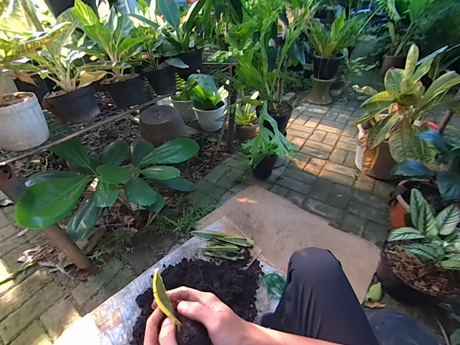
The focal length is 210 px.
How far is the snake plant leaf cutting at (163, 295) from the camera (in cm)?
27.3
